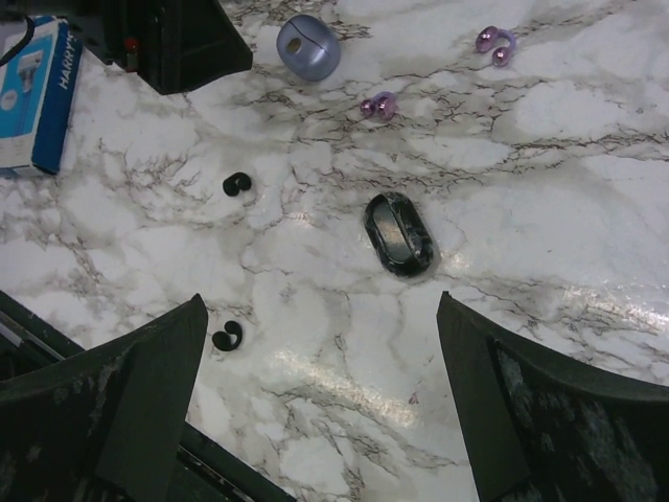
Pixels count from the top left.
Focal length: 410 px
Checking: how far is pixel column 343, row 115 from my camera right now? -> 353 millimetres
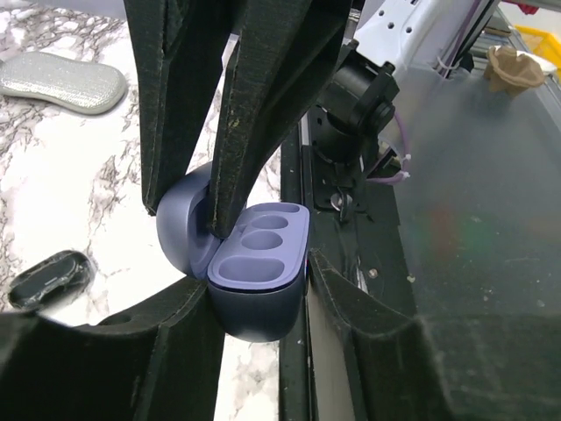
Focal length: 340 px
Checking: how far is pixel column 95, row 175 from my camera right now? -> 394 millimetres
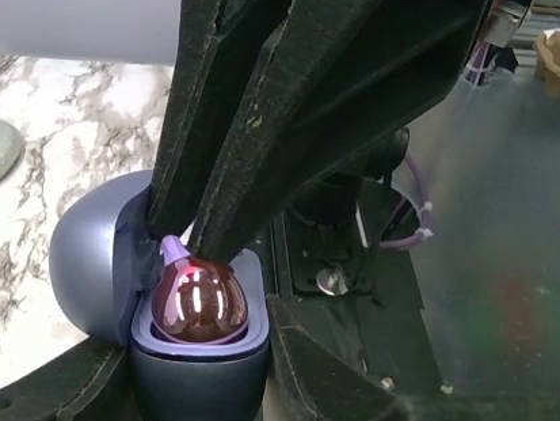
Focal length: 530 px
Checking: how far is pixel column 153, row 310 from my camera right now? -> 100 millimetres
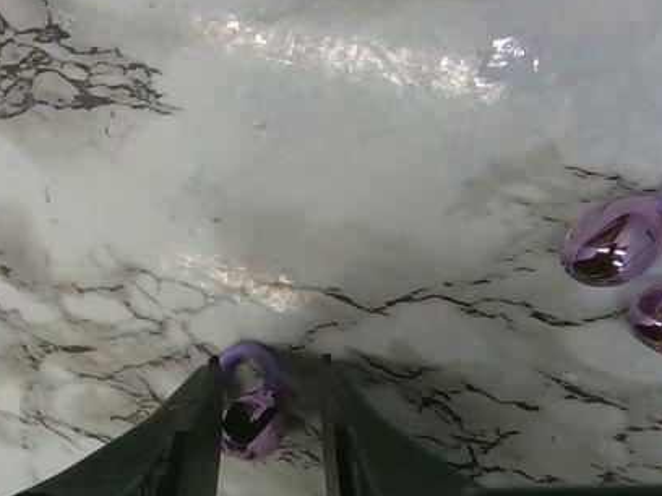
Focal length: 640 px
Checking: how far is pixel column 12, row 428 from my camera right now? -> 198 millimetres
